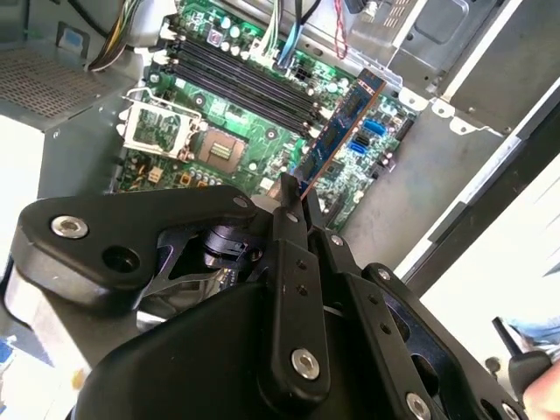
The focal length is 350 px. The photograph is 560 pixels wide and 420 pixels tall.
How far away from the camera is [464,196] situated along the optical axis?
0.682 ft

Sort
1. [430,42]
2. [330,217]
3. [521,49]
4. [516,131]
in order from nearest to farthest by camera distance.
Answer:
[516,131] → [521,49] → [430,42] → [330,217]

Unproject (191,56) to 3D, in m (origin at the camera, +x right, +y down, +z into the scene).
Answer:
(-0.077, -0.134, 0.301)

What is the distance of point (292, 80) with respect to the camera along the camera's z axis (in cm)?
31.5

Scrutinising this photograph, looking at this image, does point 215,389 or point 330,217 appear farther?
point 330,217

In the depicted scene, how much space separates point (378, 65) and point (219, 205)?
0.503ft

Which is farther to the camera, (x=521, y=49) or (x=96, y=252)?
(x=521, y=49)

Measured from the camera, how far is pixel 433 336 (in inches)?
3.71

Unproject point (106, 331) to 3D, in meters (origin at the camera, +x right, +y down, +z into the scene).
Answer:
(-0.033, 0.023, 0.065)

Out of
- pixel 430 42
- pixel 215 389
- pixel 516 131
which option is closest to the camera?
pixel 215 389

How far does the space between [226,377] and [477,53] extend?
0.199 meters

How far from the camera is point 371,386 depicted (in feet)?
0.228

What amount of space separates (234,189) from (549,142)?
0.178 m

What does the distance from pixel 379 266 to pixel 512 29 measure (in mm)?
250

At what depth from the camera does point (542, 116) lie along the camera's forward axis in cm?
18.3

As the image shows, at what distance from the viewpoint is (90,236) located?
0.233 feet

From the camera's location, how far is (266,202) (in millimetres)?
135

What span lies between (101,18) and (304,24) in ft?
0.578

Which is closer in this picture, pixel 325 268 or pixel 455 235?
pixel 325 268

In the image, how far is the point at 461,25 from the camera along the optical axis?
297 mm

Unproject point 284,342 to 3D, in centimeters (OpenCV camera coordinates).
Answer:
(0.1, 2.6, 6.7)

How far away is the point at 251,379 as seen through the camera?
63mm

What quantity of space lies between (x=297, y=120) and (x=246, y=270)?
241 millimetres
